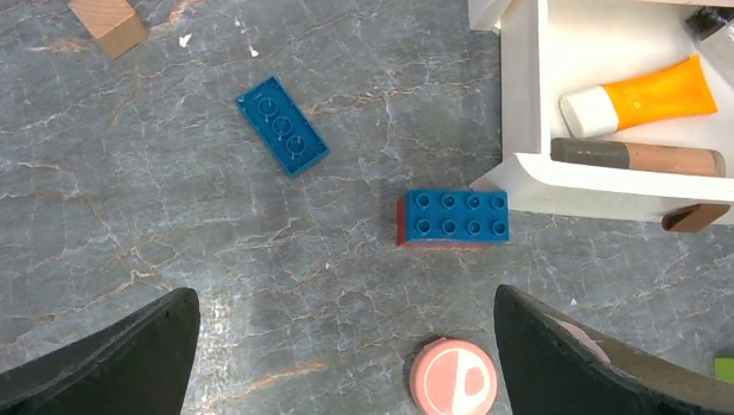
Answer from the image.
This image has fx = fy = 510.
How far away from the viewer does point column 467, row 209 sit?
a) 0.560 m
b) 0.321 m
b)

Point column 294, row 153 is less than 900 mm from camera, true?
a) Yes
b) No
a)

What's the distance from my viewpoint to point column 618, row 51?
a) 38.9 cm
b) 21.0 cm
a)

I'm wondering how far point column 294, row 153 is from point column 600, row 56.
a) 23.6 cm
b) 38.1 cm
a)

